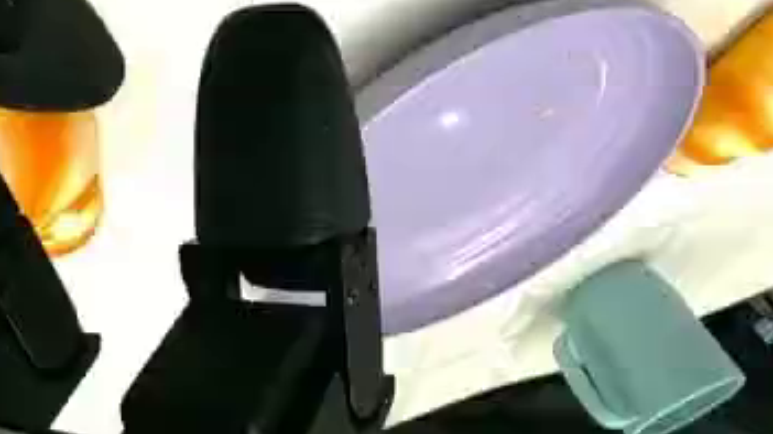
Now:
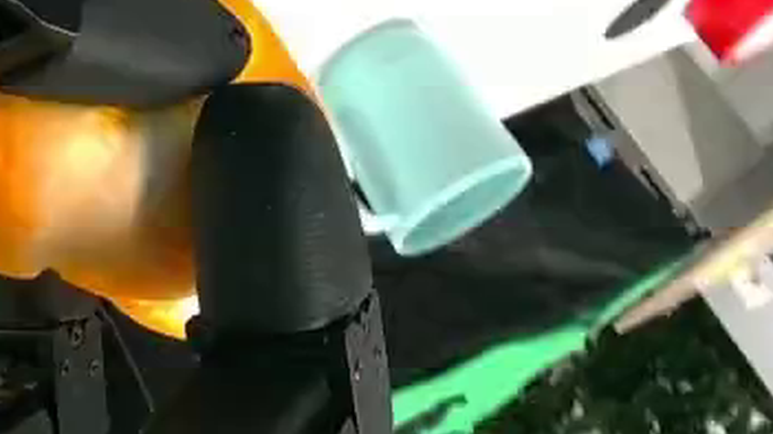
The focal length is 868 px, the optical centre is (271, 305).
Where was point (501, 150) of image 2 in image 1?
[723, 372]
